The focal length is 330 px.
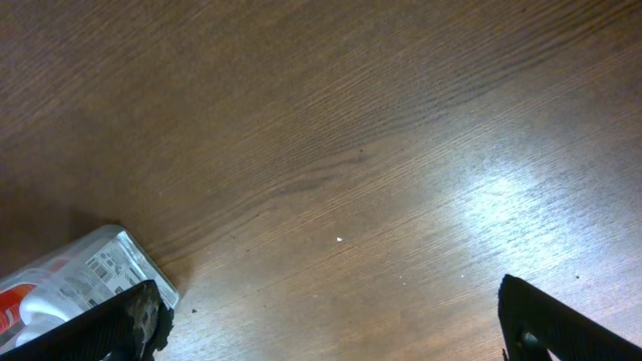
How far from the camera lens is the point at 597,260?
32.0 centimetres

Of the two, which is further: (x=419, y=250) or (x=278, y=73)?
(x=419, y=250)

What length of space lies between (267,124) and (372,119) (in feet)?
0.29

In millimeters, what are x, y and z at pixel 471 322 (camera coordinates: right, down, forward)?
(168, 156, 352)

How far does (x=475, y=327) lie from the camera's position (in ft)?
1.16

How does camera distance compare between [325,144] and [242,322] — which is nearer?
[325,144]

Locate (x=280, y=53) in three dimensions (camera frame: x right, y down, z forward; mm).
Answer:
(-30, -100, 258)

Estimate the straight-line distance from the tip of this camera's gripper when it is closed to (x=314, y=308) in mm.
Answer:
276

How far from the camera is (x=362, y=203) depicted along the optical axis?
304 millimetres

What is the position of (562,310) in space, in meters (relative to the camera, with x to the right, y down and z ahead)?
(0.054, 0.029, 0.071)

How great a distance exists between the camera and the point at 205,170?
0.970 ft

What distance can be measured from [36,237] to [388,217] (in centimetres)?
35.3

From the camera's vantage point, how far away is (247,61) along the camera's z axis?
261 mm

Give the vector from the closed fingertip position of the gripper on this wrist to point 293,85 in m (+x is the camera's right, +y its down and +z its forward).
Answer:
(-0.020, -0.112, 0.172)

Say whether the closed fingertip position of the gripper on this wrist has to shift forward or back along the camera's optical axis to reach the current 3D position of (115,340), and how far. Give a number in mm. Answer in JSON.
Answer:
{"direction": "back", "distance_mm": 24}

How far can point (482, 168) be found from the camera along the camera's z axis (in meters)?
0.29

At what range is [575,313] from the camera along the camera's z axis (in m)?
0.07

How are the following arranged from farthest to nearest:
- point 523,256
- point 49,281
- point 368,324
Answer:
point 368,324
point 523,256
point 49,281

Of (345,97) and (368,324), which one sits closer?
(345,97)

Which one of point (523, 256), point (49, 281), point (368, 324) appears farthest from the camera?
point (368, 324)

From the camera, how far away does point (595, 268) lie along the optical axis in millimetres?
324

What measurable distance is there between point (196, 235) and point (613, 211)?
1.305ft

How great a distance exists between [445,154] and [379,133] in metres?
0.06

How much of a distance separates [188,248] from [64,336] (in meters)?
0.28

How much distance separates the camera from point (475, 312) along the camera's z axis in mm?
347

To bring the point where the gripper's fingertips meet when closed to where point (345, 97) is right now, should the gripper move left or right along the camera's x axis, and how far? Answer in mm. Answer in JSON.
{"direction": "right", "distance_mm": 23}

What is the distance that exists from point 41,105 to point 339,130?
25.8 cm
